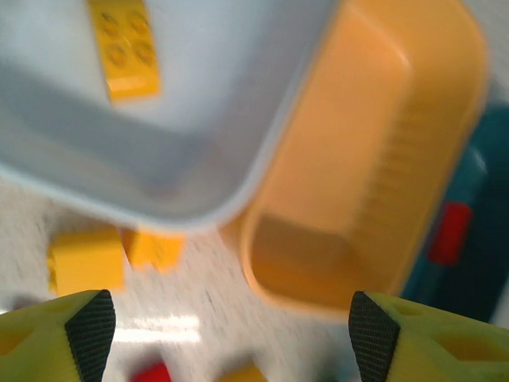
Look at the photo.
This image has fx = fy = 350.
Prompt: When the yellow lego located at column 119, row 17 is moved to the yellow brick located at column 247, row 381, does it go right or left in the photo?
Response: right

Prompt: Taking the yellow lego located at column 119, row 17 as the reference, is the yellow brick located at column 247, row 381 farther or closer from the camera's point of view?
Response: farther

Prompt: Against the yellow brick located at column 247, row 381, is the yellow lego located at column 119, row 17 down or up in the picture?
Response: up

